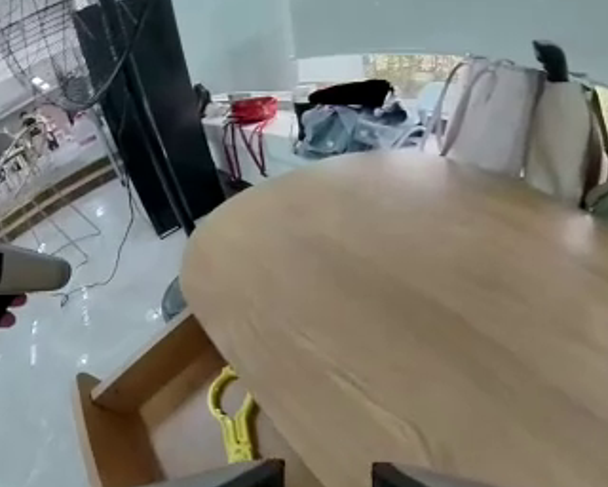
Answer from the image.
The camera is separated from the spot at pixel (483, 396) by 15 cm.
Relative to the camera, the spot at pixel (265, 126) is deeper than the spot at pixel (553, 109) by 86 cm.
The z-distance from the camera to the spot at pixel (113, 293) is 111 cm.
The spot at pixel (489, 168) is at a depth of 47 cm.
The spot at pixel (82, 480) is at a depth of 48 cm.
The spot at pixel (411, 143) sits 77 cm from the camera.
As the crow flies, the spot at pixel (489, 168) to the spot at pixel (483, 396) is 45 cm.
